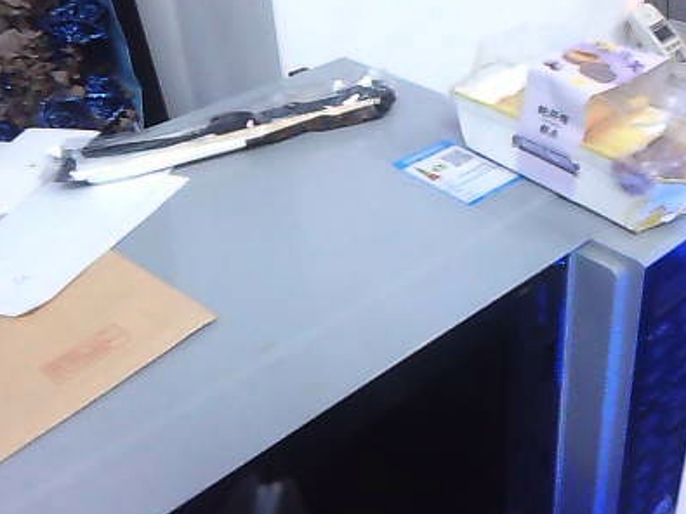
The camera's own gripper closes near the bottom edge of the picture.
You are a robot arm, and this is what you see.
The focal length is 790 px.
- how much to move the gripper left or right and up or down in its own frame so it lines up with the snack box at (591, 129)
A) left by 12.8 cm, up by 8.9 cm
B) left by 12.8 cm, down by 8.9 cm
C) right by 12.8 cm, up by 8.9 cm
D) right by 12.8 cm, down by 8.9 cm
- D
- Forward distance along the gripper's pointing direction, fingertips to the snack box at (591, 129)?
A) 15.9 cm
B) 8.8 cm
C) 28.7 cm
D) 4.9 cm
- C
